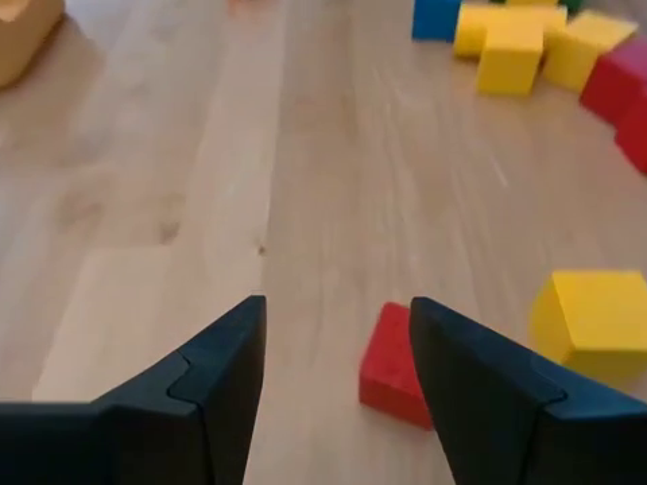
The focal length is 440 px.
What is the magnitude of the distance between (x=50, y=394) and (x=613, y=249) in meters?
0.246

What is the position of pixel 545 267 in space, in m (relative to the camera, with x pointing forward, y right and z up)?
(0.192, 0.095, -0.011)

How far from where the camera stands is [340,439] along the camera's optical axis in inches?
6.07

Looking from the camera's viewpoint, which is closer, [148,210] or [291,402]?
[291,402]

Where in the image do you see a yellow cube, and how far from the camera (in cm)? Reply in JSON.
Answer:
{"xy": [601, 321], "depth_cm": 14.5}

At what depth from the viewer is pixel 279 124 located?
26.5 cm

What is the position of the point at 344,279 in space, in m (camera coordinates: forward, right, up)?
(0.195, 0.009, -0.016)

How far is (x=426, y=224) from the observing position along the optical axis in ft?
0.691

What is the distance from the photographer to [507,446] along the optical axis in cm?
6.7

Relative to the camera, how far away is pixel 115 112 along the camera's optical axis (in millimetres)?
286

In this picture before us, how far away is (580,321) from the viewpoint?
14.6cm

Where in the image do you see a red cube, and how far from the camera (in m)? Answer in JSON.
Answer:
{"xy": [392, 364], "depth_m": 0.144}

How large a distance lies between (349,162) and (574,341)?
5.50 inches

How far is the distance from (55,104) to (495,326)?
313 mm

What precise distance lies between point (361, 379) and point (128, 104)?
248 millimetres

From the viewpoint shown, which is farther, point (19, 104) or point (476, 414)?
point (19, 104)

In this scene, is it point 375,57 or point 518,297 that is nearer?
point 518,297

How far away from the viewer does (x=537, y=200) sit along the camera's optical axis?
0.215m

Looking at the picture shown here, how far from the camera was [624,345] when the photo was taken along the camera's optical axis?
0.141m
